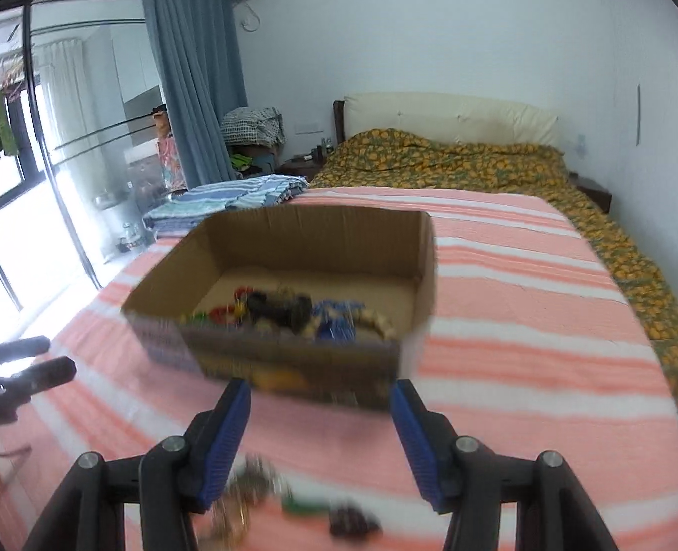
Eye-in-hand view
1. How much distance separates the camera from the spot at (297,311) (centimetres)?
30.6
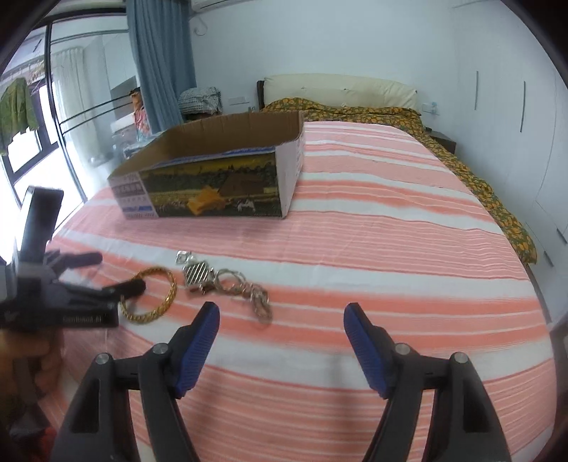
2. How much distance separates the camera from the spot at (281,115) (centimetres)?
33.3
